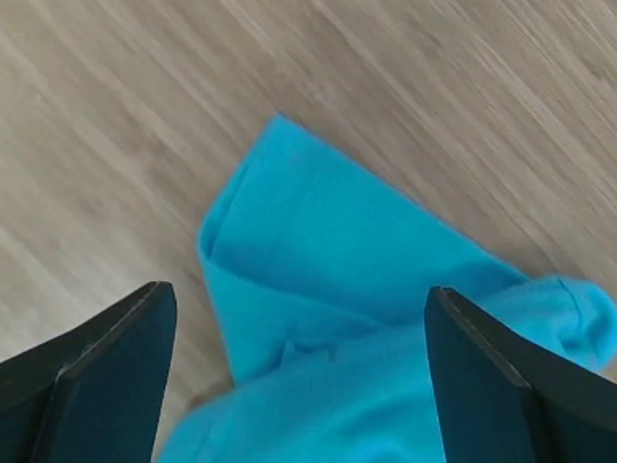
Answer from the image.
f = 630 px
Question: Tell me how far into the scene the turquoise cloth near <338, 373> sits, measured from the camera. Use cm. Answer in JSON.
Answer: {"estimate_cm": 19.7}

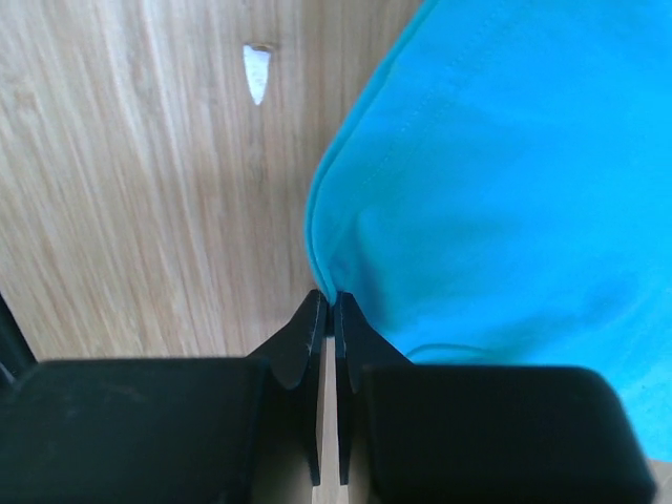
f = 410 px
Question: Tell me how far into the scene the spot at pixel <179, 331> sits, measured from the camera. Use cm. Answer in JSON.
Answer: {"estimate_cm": 15.8}

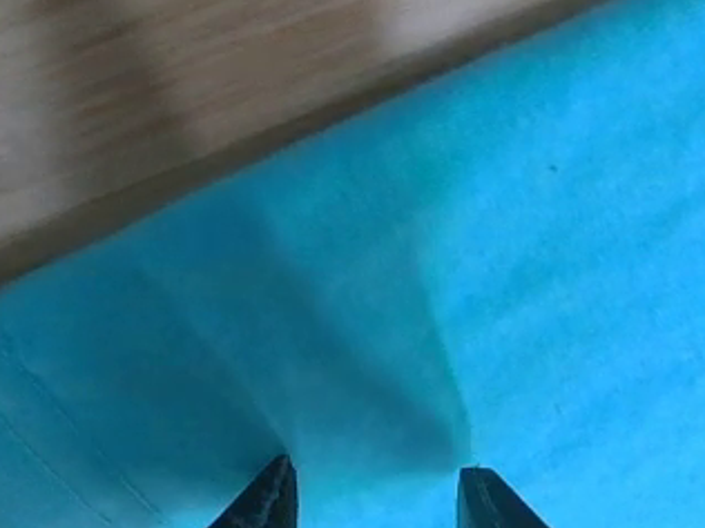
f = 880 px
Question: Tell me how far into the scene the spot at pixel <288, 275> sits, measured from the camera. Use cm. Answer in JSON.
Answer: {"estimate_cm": 12.4}

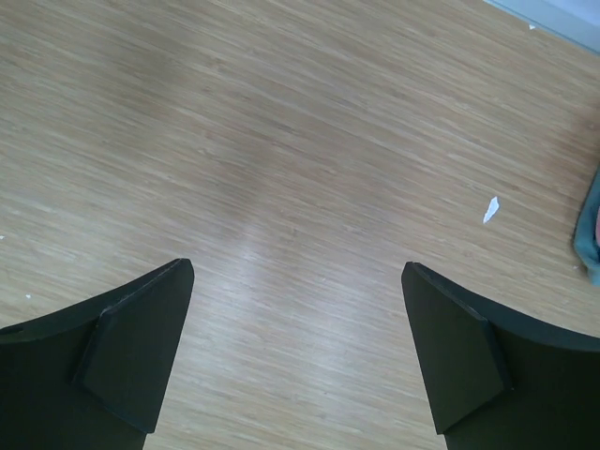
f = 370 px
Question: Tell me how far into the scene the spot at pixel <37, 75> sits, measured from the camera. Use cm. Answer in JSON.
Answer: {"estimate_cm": 33.0}

